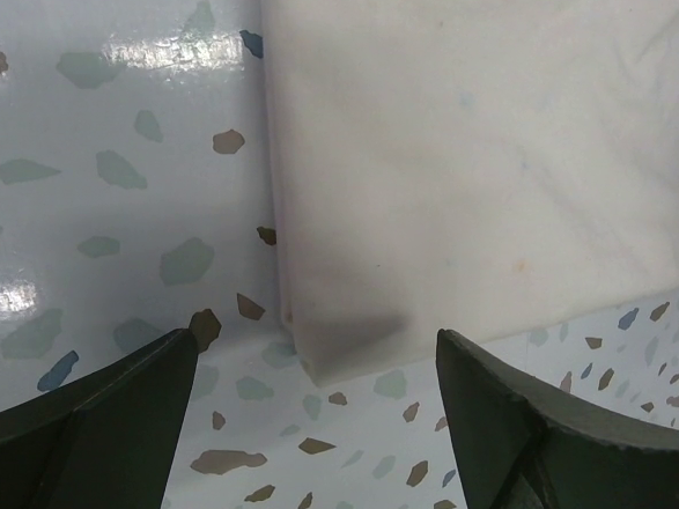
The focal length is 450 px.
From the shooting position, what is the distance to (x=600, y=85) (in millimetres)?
192

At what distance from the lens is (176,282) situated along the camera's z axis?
0.15 m

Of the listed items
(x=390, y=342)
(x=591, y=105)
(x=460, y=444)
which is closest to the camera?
(x=460, y=444)

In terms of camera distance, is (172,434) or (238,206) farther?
(238,206)

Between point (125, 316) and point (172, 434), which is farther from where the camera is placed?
point (125, 316)

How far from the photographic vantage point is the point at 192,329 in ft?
0.53

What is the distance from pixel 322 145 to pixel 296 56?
0.03 meters

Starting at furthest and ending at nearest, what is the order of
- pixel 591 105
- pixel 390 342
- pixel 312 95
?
pixel 591 105
pixel 390 342
pixel 312 95

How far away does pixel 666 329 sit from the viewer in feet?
0.99

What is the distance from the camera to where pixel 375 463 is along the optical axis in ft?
0.72

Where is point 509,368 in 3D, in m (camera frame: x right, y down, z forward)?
(0.040, 0.027, 0.106)

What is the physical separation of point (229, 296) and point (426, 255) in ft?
0.24

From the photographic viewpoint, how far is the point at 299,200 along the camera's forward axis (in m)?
0.15

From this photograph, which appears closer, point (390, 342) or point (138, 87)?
point (138, 87)

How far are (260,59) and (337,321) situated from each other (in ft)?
0.29

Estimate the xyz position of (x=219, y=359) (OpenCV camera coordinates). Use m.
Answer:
(-0.045, 0.039, 0.168)

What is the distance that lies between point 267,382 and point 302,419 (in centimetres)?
2.7

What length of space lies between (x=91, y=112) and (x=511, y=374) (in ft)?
0.43

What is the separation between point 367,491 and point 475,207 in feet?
0.49

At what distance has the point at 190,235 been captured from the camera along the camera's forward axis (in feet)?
0.49

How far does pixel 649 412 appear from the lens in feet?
1.08

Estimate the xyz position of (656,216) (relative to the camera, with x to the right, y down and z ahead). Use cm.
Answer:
(16.1, -1.9, 22.8)

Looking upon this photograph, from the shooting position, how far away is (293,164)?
14.4 centimetres
